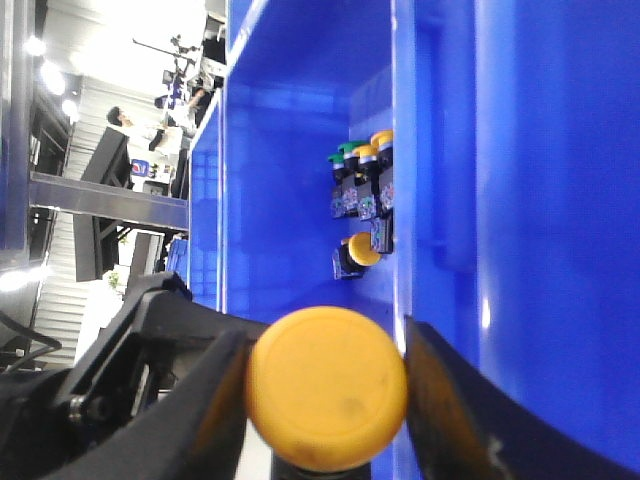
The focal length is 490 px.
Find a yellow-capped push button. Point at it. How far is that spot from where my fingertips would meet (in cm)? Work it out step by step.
Where the fingertips would meet: pixel (329, 363), depth ≈ 11.7 cm
Yellow-capped push button: pixel (327, 377), depth ≈ 10.8 cm
Ahead = object depth - fingertip depth = 10.8 - 11.7 = -0.9 cm
Right of the fingertips ≈ -0.1 cm
Down from the fingertips ≈ 0.1 cm
Distance = √(ahead² + right² + down²) = √((-0.9)² + (-0.1)² + 0.1²) = 0.9 cm
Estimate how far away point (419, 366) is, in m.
0.099
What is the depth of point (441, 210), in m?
0.187
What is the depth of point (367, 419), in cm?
10.2
